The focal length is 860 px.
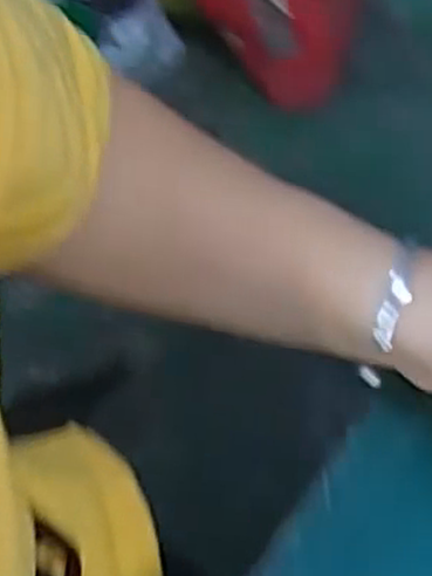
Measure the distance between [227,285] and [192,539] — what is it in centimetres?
27.8

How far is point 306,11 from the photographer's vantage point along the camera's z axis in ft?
4.533

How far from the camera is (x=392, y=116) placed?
56.38 inches

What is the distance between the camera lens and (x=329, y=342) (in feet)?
1.107

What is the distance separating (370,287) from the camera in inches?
12.49

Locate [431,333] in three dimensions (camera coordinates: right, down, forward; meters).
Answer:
(0.077, 0.016, 0.309)

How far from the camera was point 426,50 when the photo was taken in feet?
4.460

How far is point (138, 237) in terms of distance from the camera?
1.120 ft

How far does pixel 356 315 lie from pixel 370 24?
114.9 centimetres

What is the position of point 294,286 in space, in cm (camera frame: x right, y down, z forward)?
(3.0, -0.1, 32.7)

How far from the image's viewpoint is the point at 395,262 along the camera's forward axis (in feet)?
1.030

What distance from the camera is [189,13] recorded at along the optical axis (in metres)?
1.457

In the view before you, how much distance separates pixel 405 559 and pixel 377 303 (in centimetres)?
11.0

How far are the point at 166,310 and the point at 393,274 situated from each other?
0.096 metres

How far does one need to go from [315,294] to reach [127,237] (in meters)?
0.077

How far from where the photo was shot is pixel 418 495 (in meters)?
0.362

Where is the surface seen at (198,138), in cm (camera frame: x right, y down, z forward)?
(-0.7, -6.1, 34.8)
